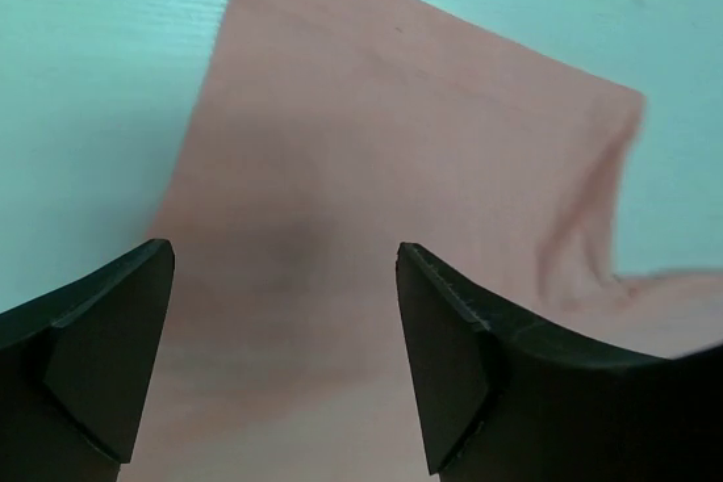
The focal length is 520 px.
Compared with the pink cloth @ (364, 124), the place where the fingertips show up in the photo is lower.
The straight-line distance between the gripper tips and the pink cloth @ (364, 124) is 9.3 cm.
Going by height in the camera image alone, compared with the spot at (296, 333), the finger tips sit higher.
